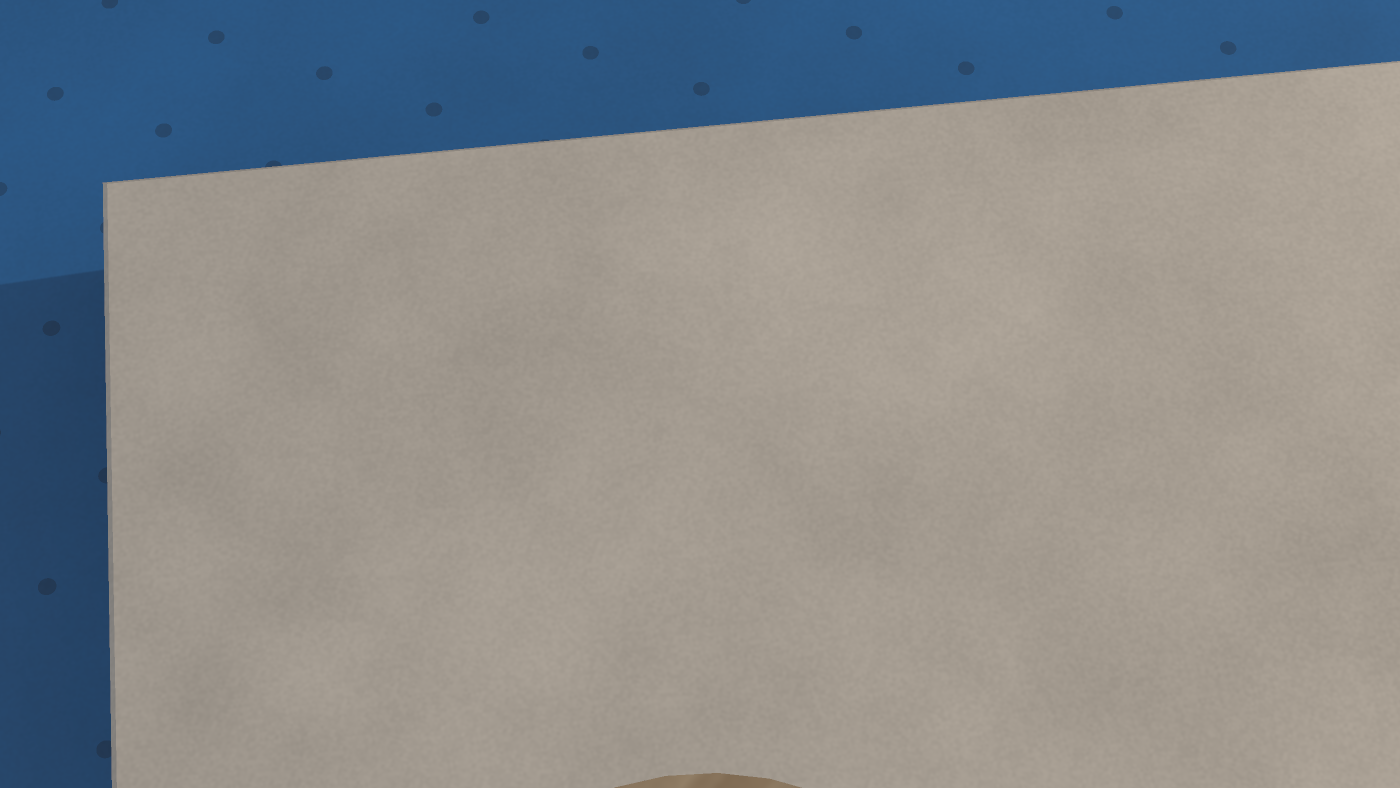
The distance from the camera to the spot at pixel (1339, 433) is 371 mm.
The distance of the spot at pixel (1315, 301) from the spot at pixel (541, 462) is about 114 mm.
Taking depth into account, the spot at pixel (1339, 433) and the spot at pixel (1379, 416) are 7 mm apart.
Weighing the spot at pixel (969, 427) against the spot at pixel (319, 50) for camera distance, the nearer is the spot at pixel (969, 427).
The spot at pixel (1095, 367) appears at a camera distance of 376 mm.
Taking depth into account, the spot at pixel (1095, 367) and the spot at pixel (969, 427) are 21 mm apart.
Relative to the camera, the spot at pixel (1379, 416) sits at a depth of 372 mm.
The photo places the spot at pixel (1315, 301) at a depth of 381 mm.
